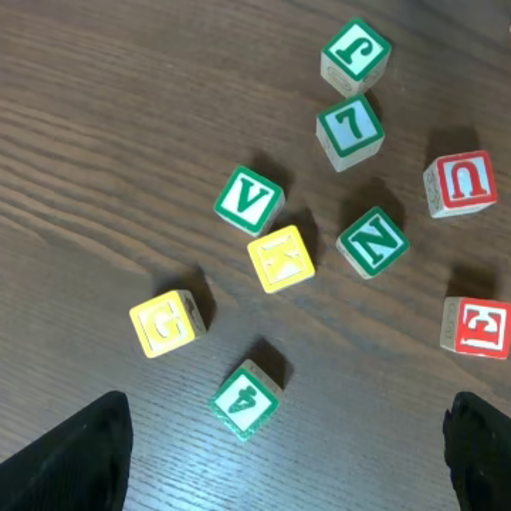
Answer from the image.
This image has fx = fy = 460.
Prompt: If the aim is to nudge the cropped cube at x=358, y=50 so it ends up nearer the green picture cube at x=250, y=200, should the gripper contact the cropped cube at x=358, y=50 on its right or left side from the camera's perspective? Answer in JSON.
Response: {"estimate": "right"}

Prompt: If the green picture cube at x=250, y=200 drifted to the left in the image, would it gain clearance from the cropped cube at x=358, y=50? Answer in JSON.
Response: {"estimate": "yes"}

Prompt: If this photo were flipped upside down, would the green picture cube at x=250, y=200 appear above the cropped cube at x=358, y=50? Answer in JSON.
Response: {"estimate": "yes"}

